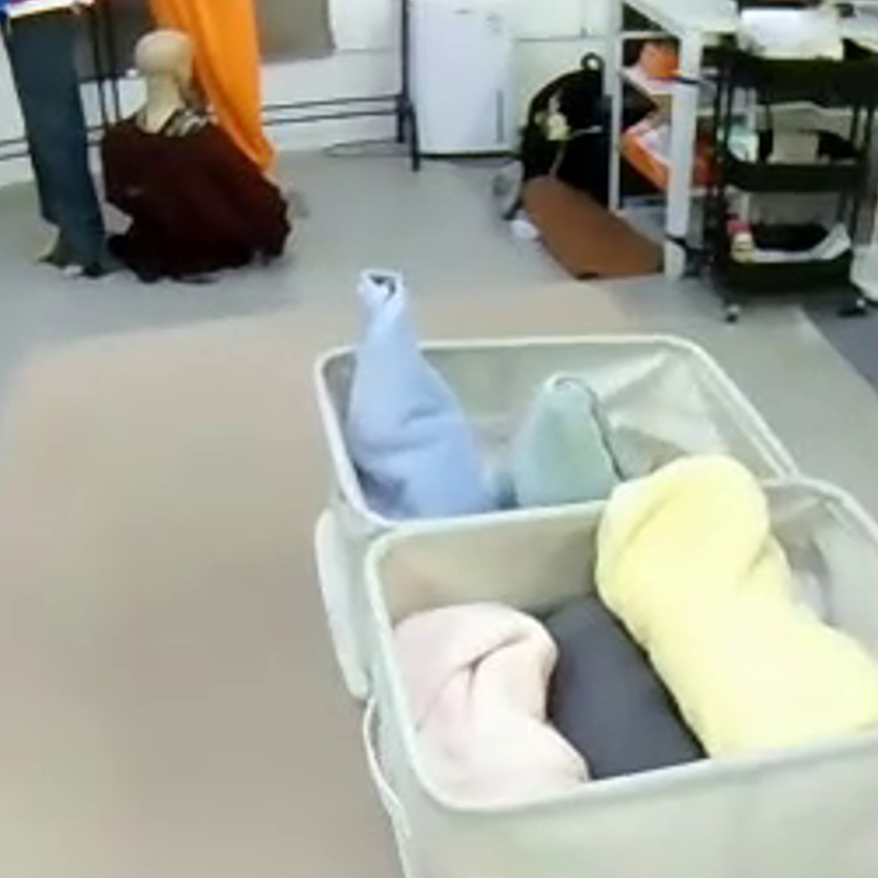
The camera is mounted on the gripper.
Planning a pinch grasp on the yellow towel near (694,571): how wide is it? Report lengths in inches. 3.3 in
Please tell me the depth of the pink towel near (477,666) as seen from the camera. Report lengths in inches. 25.9 in
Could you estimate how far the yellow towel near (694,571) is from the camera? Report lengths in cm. 65.4 cm
